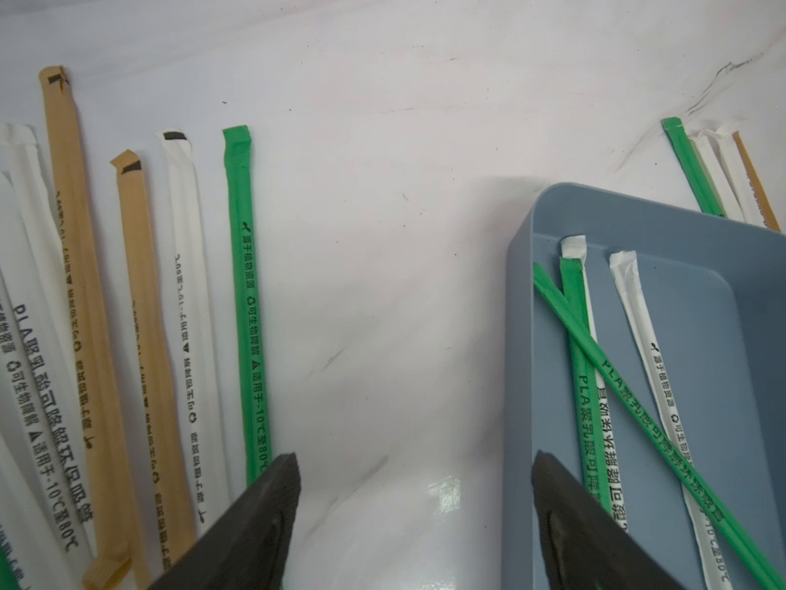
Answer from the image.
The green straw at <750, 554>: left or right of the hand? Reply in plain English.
The green straw at <750, 554> is positioned to the gripper's right.
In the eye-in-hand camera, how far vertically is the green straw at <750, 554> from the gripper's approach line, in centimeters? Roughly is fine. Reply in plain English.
Measured in the wrist cam image, the green straw at <750, 554>'s vertical distance from the end effector's aim line is 10 centimeters down.
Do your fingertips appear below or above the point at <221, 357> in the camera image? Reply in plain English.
The fingertips appear below the point at <221, 357> in the camera image.
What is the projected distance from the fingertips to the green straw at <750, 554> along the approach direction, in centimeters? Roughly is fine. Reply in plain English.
Ignoring sideways offset, the green straw at <750, 554> is ahead of the fingertips along the gripper's axis by 3 centimeters.
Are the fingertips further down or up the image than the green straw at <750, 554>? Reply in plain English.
The fingertips are further up in the image.
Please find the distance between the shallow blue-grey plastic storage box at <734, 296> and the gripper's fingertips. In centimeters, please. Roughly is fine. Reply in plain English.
From the fingertips, the distance to the shallow blue-grey plastic storage box comes to 26 centimeters.
